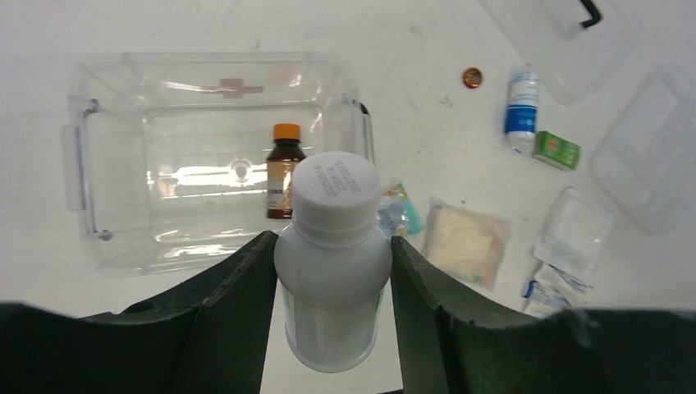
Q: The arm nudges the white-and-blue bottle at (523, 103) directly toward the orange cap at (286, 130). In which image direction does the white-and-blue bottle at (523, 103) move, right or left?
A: Left.
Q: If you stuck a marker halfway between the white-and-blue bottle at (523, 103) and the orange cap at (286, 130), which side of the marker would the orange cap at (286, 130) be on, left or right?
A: Left.
